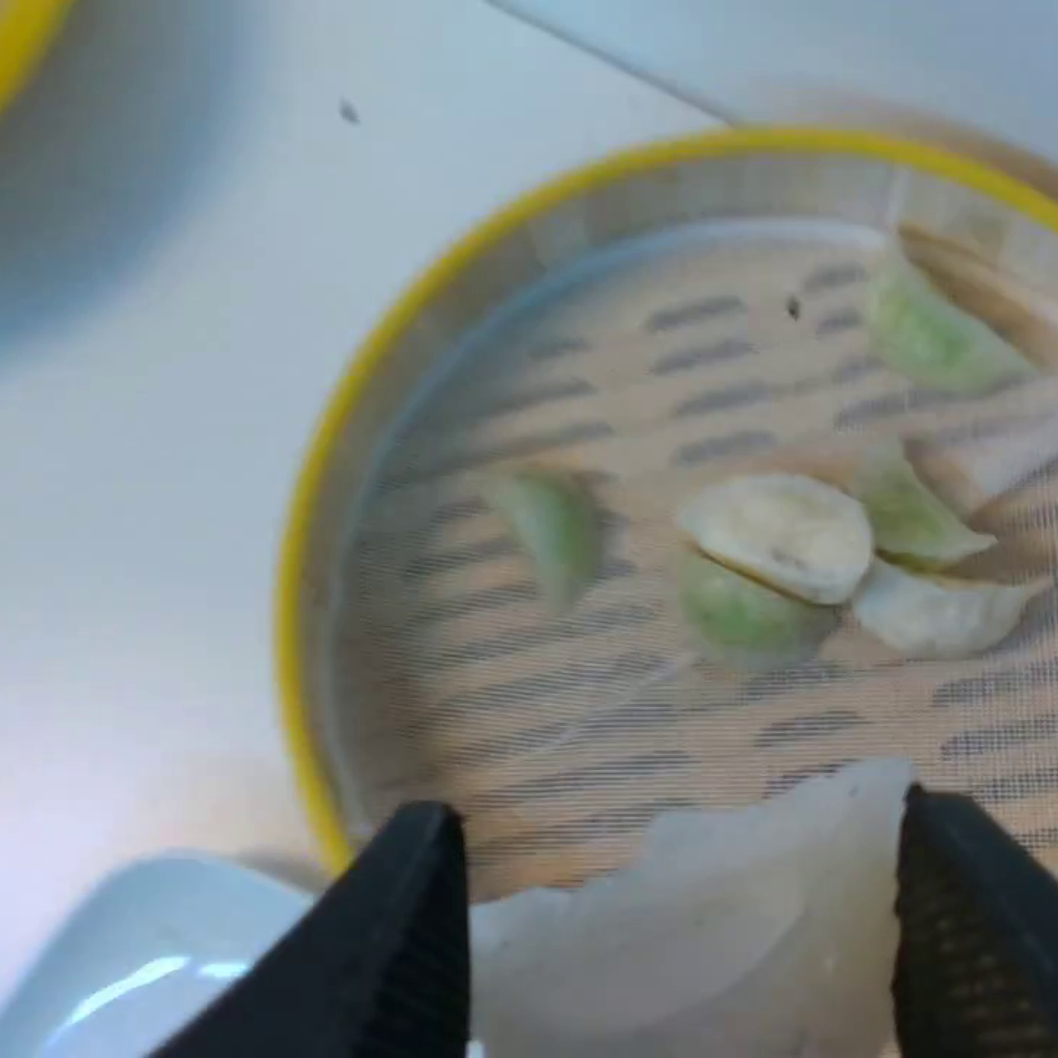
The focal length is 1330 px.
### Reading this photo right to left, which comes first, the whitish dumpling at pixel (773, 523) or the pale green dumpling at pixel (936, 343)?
The pale green dumpling.

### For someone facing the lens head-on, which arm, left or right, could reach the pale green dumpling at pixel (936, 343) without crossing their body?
Left.

